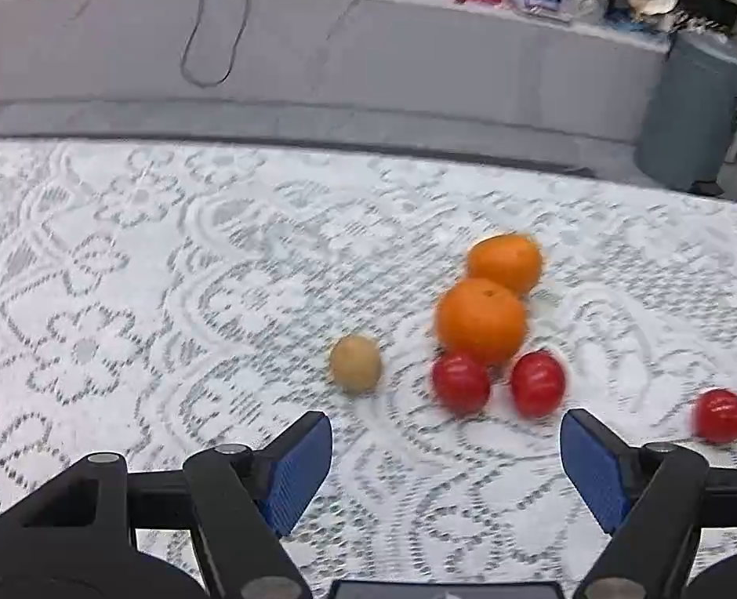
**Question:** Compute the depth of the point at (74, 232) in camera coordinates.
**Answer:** 35.4 cm

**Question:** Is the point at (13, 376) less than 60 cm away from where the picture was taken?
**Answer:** Yes

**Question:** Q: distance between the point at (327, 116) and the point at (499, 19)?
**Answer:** 50.8 cm

